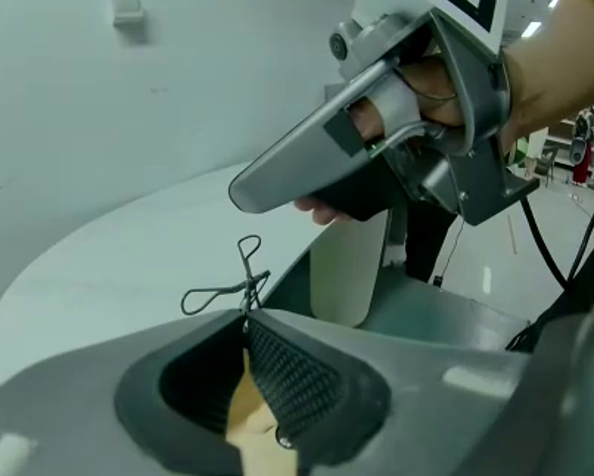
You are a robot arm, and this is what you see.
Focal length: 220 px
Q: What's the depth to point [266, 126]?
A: 861 millimetres
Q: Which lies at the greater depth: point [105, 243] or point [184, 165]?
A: point [184, 165]
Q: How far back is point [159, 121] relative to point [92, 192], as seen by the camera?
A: 84 millimetres
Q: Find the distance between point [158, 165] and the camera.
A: 567 millimetres
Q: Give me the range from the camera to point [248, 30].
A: 623 millimetres
